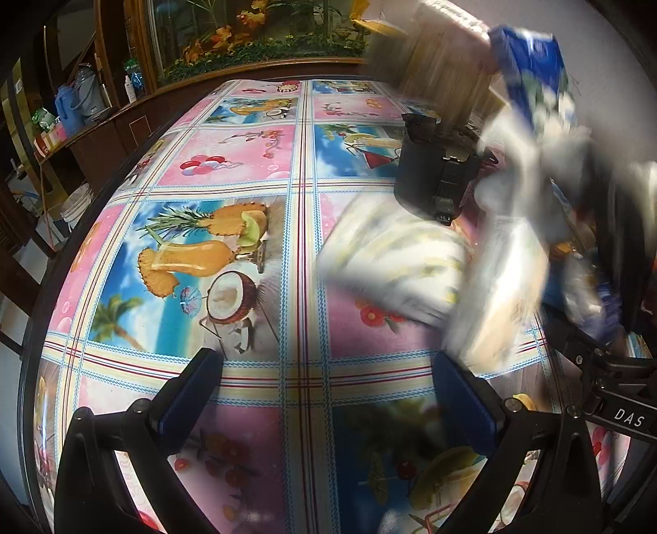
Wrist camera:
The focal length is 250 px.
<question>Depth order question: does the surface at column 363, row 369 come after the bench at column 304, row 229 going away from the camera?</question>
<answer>nope</answer>
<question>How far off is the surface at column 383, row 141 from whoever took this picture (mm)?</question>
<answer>242 millimeters</answer>
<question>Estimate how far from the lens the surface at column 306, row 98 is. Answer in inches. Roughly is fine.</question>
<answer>13 inches</answer>
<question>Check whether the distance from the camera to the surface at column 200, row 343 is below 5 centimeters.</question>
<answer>nope</answer>
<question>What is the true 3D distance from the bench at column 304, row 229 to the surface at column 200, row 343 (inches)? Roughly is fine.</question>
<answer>4 inches</answer>
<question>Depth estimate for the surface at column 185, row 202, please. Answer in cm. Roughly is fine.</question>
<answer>18 centimeters</answer>
